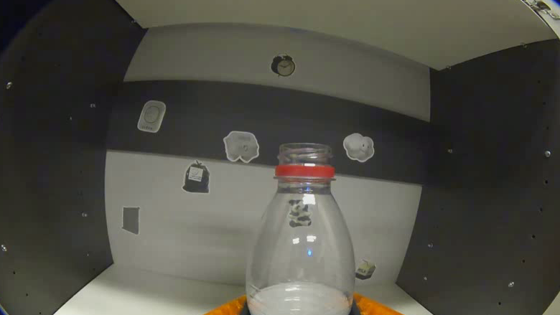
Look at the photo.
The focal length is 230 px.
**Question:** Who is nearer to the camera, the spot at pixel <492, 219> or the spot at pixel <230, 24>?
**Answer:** spot at pixel <492, 219>

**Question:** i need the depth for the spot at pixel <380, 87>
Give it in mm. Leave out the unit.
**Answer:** 299

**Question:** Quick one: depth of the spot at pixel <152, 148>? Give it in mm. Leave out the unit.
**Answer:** 275

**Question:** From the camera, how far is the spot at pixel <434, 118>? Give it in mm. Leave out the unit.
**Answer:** 305

